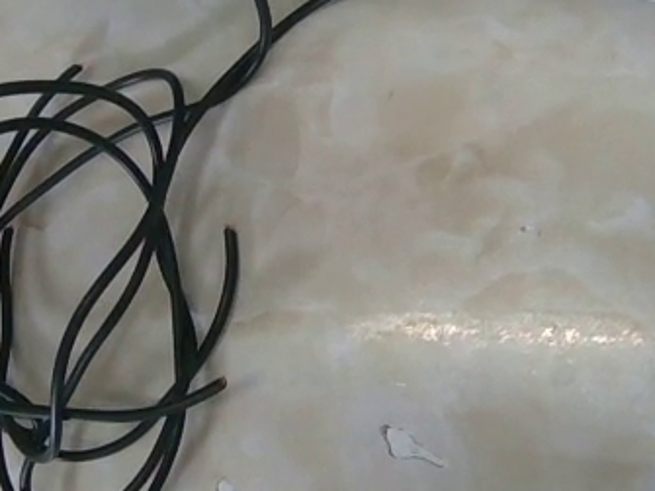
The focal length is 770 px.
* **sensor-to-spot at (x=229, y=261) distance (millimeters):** 214
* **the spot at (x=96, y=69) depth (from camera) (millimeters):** 245
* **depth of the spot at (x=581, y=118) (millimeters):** 178
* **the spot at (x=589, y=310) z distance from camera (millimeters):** 175
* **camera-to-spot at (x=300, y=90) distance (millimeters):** 211
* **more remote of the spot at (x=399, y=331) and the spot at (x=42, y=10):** spot at (x=42, y=10)
